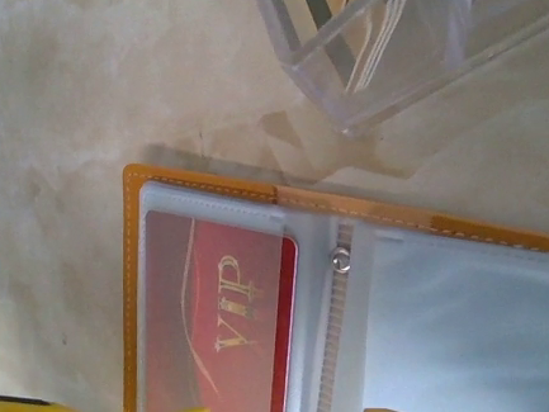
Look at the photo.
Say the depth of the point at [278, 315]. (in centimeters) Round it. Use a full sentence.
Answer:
In this image, the depth of the point at [278, 315] is roughly 13cm.
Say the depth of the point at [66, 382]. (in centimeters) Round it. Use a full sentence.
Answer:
In this image, the depth of the point at [66, 382] is roughly 22cm.
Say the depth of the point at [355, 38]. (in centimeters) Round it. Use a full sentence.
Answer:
In this image, the depth of the point at [355, 38] is roughly 12cm.
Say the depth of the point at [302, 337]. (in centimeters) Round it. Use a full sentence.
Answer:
In this image, the depth of the point at [302, 337] is roughly 13cm.
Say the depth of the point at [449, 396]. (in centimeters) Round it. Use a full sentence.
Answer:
In this image, the depth of the point at [449, 396] is roughly 10cm.
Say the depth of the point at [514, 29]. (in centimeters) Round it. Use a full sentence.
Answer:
In this image, the depth of the point at [514, 29] is roughly 10cm.
